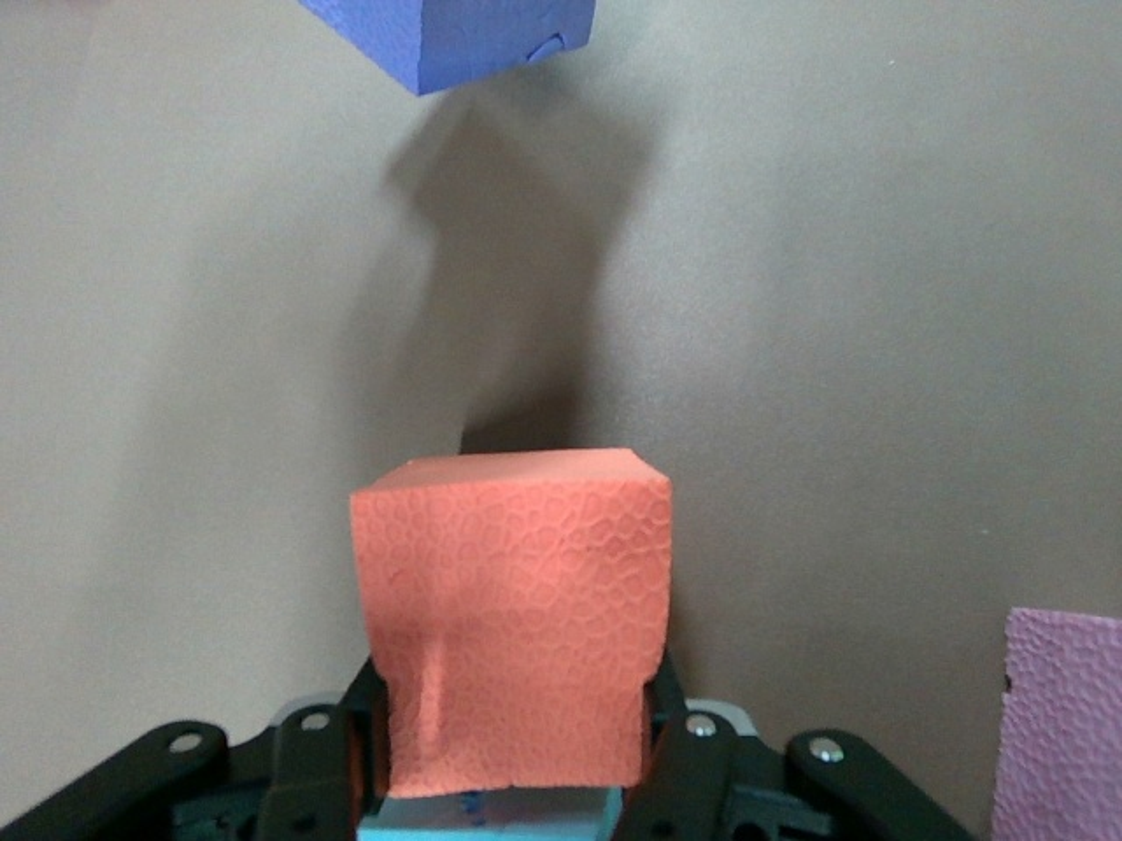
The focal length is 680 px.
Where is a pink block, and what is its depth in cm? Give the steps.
Pixel: (516, 568)
Edges: (368, 630), (667, 614)
Apparent size = √((667 − 368)² + (630 − 614)²) = 299 px
True size ≈ 5.6 cm
Distance from the camera = focal length × true size ÷ apparent size = 680 × 5.6 ÷ 299 = 12.7 cm
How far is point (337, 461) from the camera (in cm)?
21.1
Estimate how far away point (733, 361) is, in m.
0.201
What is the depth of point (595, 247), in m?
0.215
